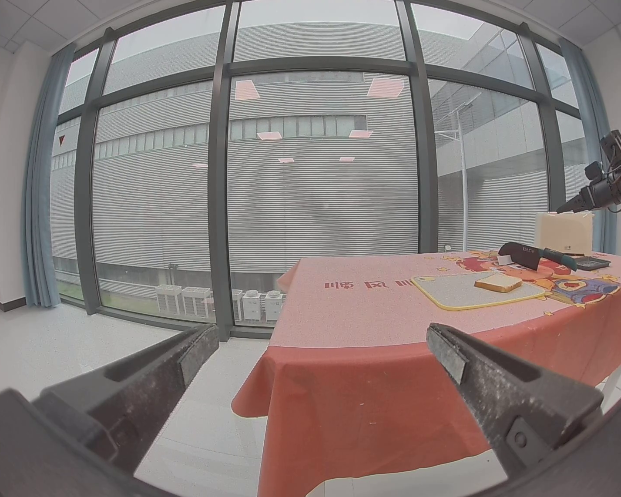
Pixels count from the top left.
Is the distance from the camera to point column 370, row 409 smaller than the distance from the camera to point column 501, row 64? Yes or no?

yes

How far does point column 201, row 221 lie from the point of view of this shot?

159 centimeters

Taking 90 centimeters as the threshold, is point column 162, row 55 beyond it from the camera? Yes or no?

yes

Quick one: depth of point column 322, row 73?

139 centimeters

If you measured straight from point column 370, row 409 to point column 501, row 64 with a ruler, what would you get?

269 centimeters

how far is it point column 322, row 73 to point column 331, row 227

118 centimeters

